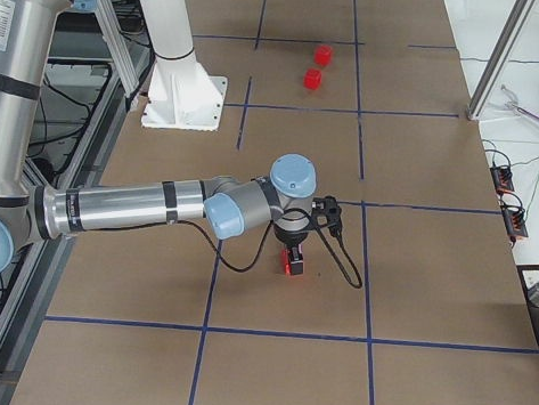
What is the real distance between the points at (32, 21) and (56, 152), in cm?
202.5
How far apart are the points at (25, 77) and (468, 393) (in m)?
1.02
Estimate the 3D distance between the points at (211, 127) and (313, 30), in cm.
70.1
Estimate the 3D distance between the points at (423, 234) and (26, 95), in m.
0.98
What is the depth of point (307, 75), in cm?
151.6
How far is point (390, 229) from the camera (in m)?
1.19
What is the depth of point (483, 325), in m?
1.03
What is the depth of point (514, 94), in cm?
168.6
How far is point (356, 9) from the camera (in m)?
1.86
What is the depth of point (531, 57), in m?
1.83
